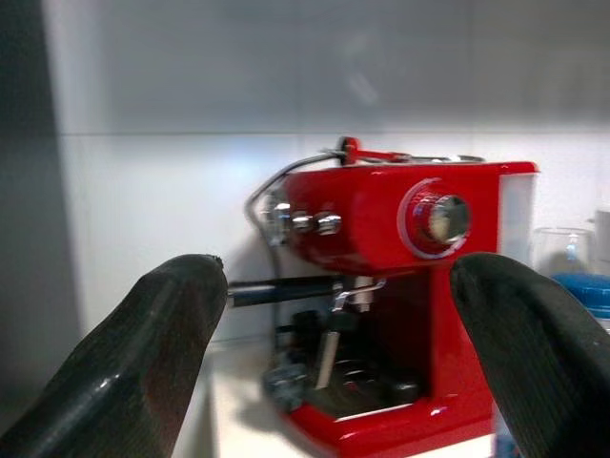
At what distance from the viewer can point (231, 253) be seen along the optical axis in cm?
51.9

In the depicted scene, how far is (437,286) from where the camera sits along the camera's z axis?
0.370m

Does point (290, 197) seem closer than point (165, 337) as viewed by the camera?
No

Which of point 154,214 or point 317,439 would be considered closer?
point 317,439

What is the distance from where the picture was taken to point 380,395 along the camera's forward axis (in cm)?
39.5

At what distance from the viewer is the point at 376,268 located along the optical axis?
1.113 feet

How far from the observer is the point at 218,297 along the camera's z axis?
3.77 inches

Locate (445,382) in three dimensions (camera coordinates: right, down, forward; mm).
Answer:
(135, 149, 378)

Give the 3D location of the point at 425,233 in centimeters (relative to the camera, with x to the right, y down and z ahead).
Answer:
(10.4, 0.2, 34.1)

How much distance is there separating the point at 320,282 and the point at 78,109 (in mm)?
358

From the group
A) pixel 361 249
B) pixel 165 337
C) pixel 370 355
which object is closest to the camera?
pixel 165 337

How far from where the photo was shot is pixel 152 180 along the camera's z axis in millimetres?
491

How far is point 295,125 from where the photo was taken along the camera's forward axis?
0.536 meters

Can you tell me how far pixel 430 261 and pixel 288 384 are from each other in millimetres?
180

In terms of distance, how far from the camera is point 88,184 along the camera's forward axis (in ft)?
1.545

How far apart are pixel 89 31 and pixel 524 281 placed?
0.548 metres

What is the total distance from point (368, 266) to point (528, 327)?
0.888ft

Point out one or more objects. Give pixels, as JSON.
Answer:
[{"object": "red coffee machine", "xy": [390, 278]}]
